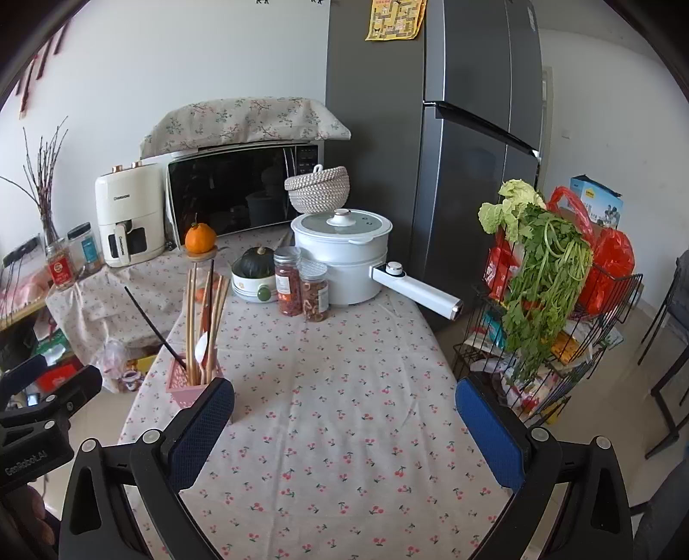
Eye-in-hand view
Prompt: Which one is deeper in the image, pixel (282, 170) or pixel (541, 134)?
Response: pixel (541, 134)

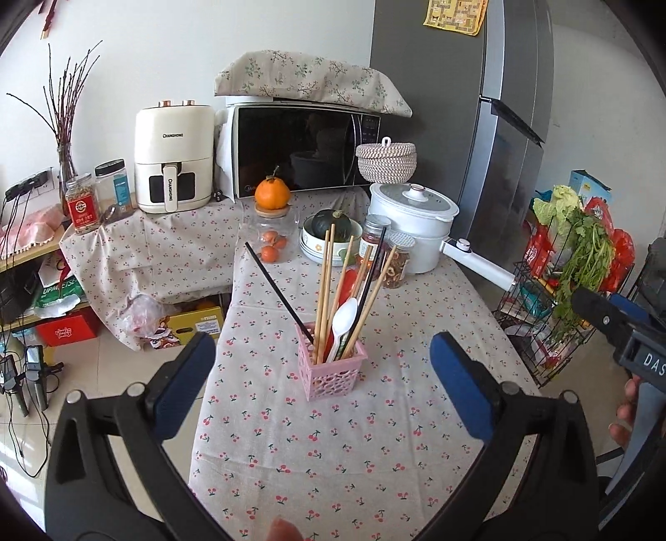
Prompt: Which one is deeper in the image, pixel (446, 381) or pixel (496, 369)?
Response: pixel (496, 369)

